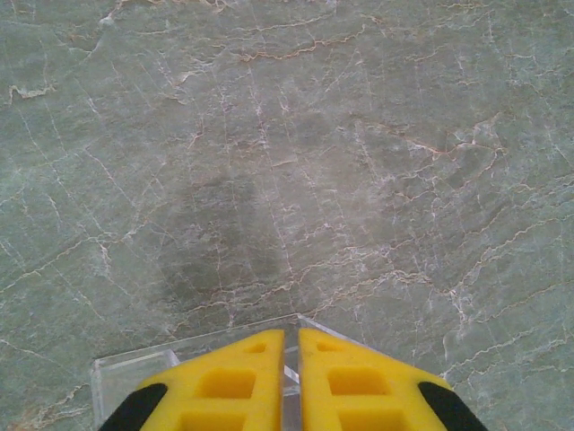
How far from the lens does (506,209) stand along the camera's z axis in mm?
186

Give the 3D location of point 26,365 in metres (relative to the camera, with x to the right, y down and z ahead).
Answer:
(-0.110, 0.063, 0.144)

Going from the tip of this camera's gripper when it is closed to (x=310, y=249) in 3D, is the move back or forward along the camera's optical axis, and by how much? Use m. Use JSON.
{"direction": "forward", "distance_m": 0.073}

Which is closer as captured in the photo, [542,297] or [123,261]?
[123,261]

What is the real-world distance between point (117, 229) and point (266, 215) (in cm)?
6.5

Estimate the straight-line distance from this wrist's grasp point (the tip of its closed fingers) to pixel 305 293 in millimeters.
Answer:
73

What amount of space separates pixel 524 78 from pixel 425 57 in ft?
0.193

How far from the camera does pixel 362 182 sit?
0.170 m

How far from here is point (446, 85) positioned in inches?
6.98

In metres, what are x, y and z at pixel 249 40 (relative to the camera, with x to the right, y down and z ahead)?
(-0.018, -0.078, 0.158)

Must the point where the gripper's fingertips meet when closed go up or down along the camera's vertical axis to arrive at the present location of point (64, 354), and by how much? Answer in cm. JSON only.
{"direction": "down", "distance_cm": 2.5}

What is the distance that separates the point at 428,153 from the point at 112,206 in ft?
0.494

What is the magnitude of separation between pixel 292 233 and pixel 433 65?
0.110 m

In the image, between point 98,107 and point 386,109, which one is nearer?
point 98,107

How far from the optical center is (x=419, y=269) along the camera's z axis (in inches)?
6.99

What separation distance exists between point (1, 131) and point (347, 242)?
0.507 ft

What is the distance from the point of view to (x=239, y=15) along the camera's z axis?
0.514 ft

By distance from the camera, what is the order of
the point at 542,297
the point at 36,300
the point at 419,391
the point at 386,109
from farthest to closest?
the point at 542,297 > the point at 386,109 > the point at 36,300 > the point at 419,391

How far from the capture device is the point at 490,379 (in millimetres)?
188

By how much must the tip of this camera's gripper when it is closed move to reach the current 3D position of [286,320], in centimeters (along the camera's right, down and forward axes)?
(-0.2, 1.5, 7.1)

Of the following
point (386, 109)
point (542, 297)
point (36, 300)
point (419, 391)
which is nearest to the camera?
point (419, 391)

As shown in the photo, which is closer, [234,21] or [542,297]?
[234,21]

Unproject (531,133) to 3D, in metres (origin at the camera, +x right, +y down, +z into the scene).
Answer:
(0.130, -0.043, 0.188)

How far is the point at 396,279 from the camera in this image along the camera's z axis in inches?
6.90

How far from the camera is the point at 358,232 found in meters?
0.171

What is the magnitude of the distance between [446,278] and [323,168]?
0.087m

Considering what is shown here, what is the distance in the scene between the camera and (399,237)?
6.89 inches
